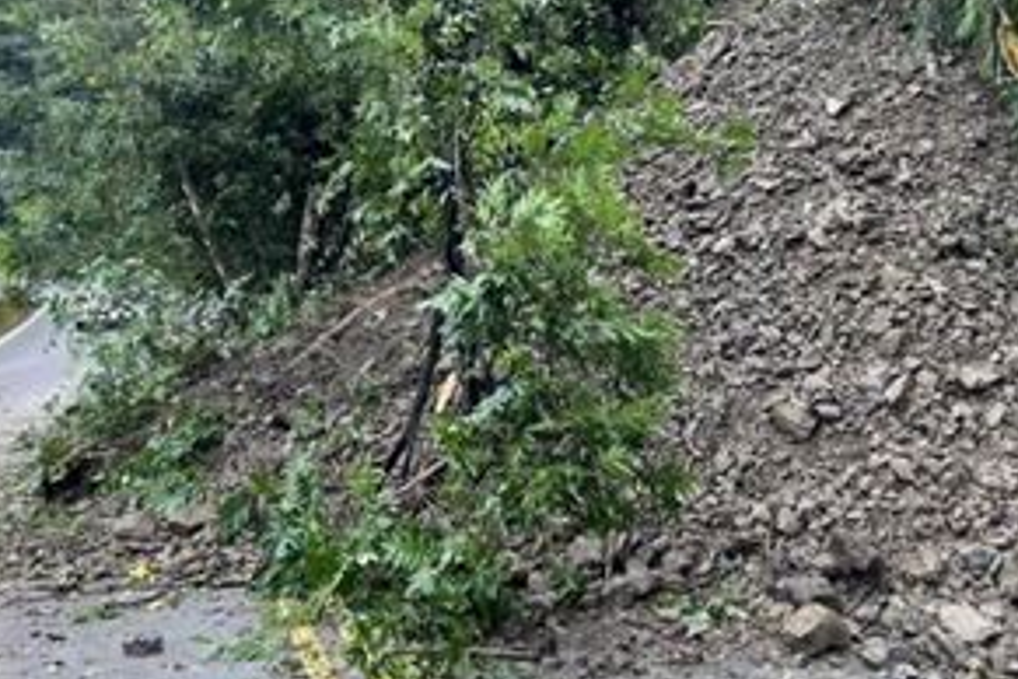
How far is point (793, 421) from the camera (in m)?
6.400
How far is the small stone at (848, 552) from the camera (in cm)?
544.9
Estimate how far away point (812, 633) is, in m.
5.039
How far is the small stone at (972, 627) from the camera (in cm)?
506.6
